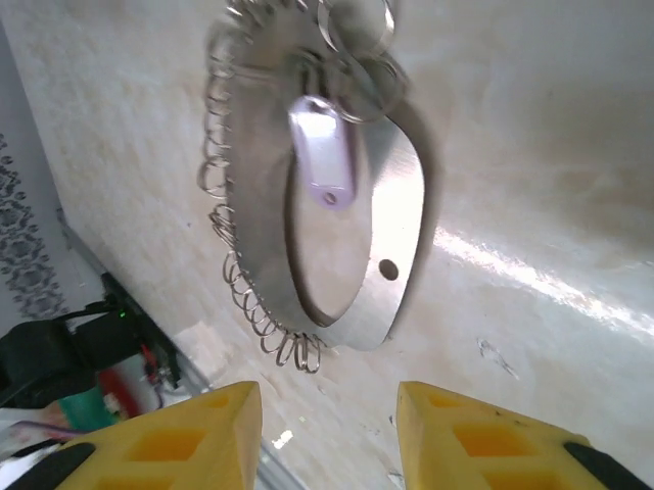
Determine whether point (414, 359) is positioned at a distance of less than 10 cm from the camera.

nope

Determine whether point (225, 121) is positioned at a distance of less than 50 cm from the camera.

yep

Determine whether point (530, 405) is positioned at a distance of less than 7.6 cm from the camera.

nope

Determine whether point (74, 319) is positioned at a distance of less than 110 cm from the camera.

yep

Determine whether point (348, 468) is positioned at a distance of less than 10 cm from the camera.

nope

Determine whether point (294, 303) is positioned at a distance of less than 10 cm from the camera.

nope

